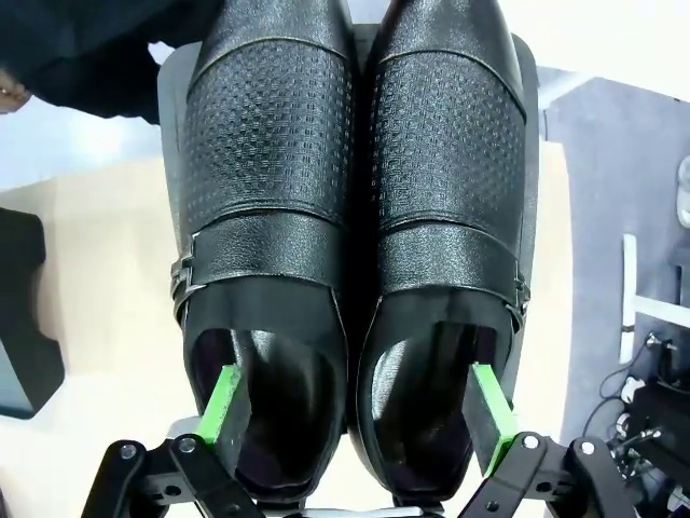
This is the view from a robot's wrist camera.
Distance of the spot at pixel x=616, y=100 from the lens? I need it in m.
I'd say 1.144 m.
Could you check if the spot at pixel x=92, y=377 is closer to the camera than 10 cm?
No
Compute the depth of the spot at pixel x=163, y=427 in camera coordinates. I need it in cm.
That's 31.3 cm.
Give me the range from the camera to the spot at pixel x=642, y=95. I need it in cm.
About 114.9 cm from the camera.
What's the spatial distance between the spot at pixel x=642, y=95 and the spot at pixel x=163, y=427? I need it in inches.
Straight line: 70.5 in.
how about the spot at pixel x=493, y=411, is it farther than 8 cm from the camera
Yes
